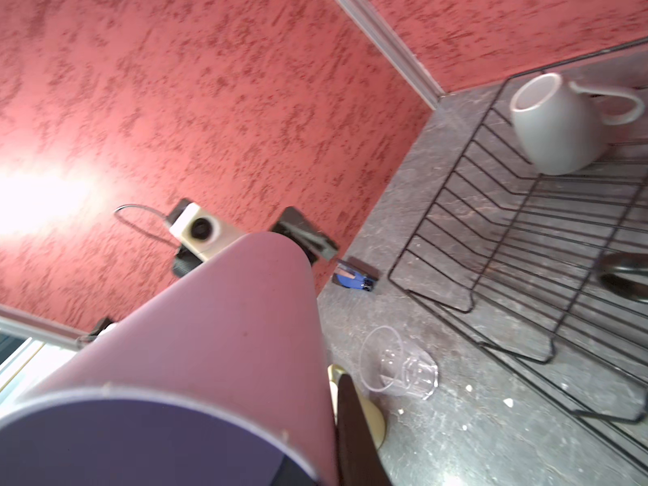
Q1. Kindly provide the distance between the point at (578,448) and the point at (160,285).
[1] 32 inches
[2] 51 inches
A1. [1]

Q2. Along the viewing direction, how far away is the point at (160,285)?
[1] 18 inches
[2] 28 inches
A2. [2]

Q3. Looking at this photo, what's the depth of the point at (578,448)?
[1] 10 inches
[2] 18 inches
[3] 6 inches
[4] 3 inches
A3. [1]

Q4. I'd like to know how much farther the point at (146,295) is than the point at (497,220) from where the camera is.
[1] 11 inches
[2] 3 inches
[3] 21 inches
[4] 6 inches
A4. [1]

Q5. Estimate the camera's range to the point at (247,158).
[1] 27 inches
[2] 49 inches
A5. [1]

